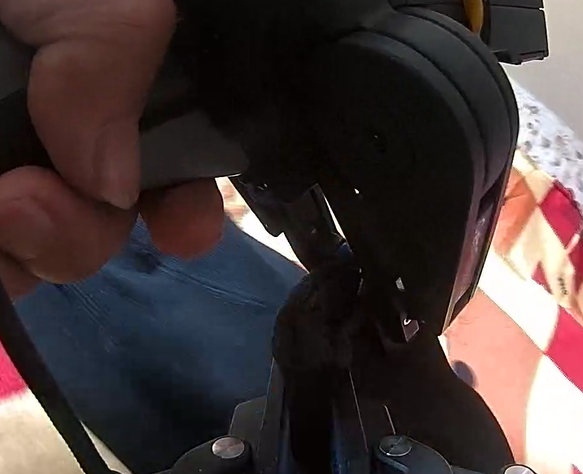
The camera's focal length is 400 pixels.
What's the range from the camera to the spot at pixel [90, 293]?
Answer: The depth at the spot at pixel [90, 293] is 166 mm.
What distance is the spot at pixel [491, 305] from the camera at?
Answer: In this image, the depth of the spot at pixel [491, 305] is roughly 371 mm.
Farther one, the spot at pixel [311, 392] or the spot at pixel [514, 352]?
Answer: Of the pair the spot at pixel [311, 392] and the spot at pixel [514, 352], the one farther out is the spot at pixel [514, 352].
